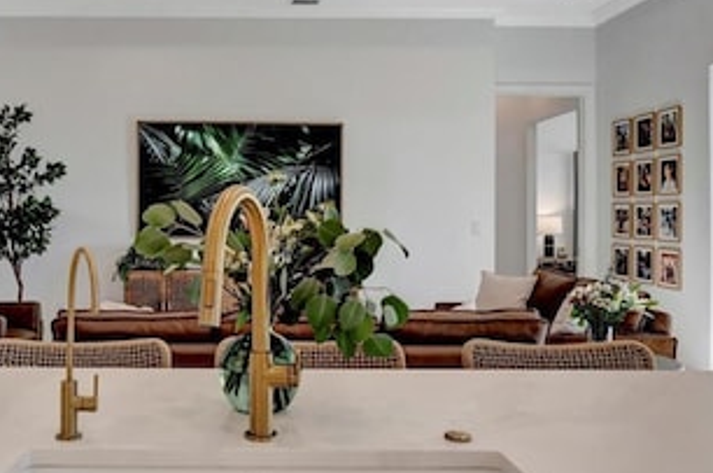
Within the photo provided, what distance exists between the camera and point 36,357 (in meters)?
1.80

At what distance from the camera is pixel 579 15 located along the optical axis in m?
6.13

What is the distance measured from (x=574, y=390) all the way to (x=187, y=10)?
4896 millimetres

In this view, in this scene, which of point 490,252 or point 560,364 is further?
point 490,252

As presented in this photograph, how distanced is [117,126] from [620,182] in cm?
405

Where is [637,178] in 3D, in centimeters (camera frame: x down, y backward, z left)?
(-45, -578, -206)

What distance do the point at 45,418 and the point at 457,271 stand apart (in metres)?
5.11

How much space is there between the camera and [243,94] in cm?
575

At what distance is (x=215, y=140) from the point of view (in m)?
5.70

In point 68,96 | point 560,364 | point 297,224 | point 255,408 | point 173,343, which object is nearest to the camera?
point 255,408

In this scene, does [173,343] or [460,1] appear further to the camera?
[460,1]

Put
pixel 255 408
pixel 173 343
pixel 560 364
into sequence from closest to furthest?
pixel 255 408 → pixel 560 364 → pixel 173 343

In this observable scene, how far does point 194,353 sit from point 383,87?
3717 mm

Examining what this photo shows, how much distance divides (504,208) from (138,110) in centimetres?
418

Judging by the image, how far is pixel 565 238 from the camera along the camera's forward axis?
822 cm

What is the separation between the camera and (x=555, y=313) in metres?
4.85

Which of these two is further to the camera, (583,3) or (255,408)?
(583,3)

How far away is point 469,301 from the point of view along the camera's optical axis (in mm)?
5961

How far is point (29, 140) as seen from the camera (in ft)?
17.9

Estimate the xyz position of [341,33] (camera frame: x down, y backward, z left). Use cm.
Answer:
(-168, -587, 15)

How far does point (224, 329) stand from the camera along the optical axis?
9.46 ft

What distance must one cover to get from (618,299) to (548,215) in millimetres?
4308

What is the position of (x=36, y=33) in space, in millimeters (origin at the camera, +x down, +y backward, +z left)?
(-1663, -5401, 2627)
